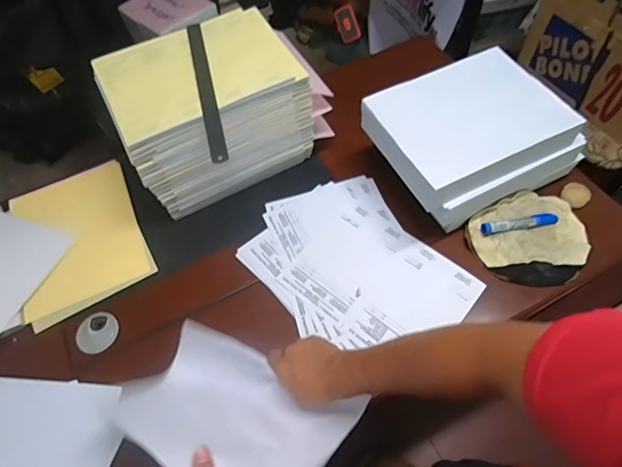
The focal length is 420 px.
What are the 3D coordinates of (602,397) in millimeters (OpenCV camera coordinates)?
(166, 93, 239)

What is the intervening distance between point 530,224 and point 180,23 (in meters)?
1.161

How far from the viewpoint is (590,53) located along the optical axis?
1.173 meters

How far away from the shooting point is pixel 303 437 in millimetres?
534

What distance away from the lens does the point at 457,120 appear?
748 mm

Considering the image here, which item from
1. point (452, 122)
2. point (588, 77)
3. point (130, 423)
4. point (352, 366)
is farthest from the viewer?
point (588, 77)

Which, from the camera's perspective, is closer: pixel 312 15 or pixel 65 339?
pixel 65 339

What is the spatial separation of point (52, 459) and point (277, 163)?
23.23 inches

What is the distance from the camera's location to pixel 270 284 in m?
0.716

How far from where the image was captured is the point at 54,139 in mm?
1798

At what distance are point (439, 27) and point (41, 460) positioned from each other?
1.724 metres

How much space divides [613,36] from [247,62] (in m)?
1.019

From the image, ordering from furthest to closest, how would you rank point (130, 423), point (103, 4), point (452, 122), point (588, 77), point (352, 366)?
point (103, 4) > point (588, 77) > point (452, 122) > point (130, 423) > point (352, 366)

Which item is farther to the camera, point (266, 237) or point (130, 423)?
point (266, 237)

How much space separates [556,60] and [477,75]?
726 mm

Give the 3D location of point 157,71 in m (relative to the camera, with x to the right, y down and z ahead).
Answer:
(-0.249, -0.264, 0.682)

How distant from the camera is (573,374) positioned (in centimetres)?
26.4

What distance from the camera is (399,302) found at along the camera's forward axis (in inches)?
26.97

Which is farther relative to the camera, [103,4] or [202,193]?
[103,4]

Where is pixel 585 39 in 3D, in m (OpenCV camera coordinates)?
(0.766, -0.542, 1.172)

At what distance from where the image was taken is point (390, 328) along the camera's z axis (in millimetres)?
665

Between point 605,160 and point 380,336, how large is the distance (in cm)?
97.6

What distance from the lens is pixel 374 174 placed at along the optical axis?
0.813 metres
